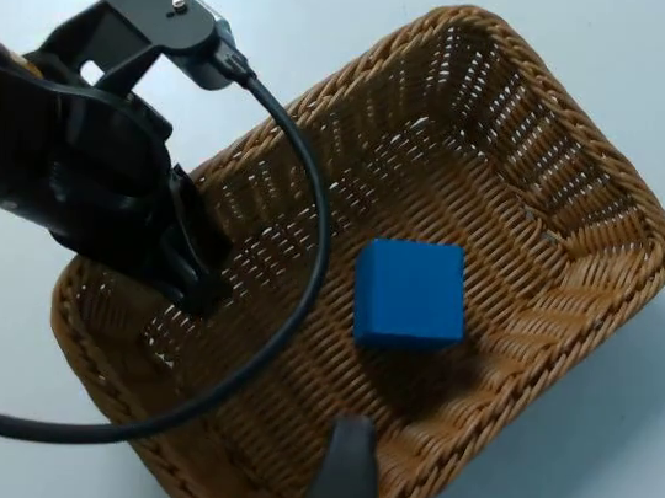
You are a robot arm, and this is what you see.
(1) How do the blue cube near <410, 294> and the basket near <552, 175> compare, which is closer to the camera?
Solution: the blue cube
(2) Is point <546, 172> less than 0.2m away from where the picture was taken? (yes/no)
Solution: no
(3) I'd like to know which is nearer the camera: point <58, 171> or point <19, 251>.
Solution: point <58, 171>
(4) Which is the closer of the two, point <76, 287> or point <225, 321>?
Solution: point <76, 287>
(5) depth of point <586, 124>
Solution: 0.43m
